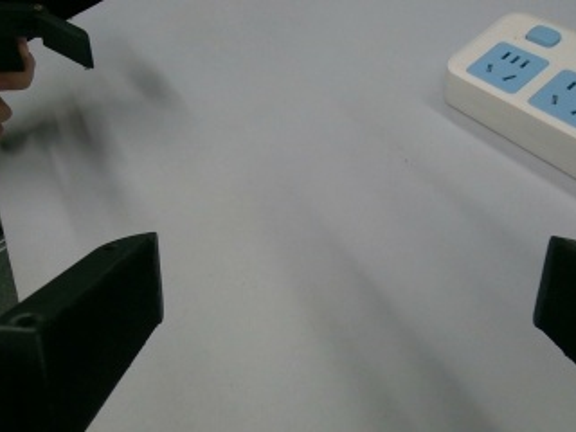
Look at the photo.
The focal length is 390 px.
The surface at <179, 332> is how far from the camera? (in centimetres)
Around 22.8 cm
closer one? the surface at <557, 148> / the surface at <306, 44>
The surface at <557, 148>
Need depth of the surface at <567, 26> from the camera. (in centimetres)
Around 26.5 cm
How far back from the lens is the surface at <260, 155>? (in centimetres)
Around 27.9 cm
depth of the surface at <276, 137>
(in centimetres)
Around 28.3 cm
